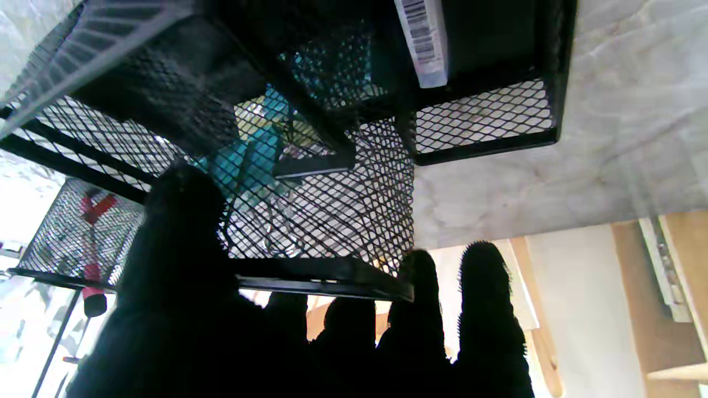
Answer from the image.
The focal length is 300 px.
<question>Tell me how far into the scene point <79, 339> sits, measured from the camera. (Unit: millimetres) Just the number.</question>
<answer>1090</answer>
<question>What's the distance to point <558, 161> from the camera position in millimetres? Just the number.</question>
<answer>180</answer>
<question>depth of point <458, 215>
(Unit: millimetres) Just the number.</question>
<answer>263</answer>
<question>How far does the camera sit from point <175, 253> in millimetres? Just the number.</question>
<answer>65</answer>
